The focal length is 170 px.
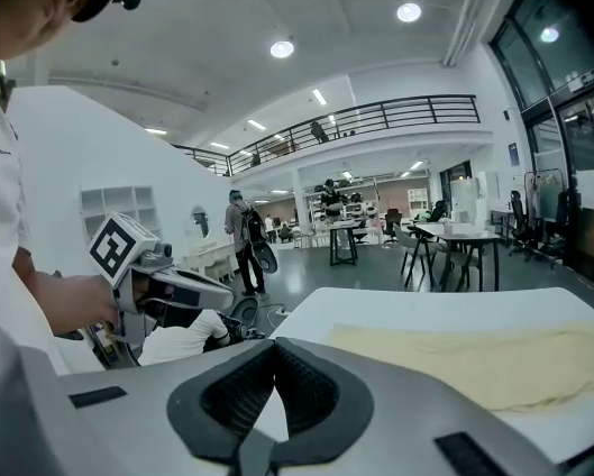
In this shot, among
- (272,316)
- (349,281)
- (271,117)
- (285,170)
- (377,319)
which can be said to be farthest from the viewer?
(271,117)

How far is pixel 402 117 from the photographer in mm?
3689

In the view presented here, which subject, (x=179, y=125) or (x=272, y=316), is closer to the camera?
(x=272, y=316)

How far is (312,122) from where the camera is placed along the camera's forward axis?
4760mm

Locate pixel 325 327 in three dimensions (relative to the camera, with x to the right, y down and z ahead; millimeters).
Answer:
(92, 273, 484)

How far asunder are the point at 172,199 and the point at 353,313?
294.8cm

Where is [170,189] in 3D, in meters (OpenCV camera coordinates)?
(-2.011, -0.837, 2.273)

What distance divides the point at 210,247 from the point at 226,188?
1.676m

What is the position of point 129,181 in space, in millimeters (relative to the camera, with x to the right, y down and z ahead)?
(-2195, -830, 1610)

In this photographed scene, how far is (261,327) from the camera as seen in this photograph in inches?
63.48

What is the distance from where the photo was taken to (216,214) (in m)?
3.332

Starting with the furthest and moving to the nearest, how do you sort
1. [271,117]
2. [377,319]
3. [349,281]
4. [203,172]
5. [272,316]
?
1. [271,117]
2. [203,172]
3. [349,281]
4. [272,316]
5. [377,319]

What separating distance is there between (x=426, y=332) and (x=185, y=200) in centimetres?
330.2

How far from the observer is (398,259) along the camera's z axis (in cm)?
309.6

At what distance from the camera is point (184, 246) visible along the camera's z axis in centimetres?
244.8

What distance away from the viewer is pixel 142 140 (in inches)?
70.92

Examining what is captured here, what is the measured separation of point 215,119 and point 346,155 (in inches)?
209.79

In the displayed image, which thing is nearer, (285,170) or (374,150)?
(374,150)

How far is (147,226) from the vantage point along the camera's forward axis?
6.001ft

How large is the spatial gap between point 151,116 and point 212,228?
19.308ft

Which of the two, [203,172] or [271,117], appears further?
[271,117]

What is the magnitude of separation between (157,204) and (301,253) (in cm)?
356.6

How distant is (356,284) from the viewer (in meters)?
2.358
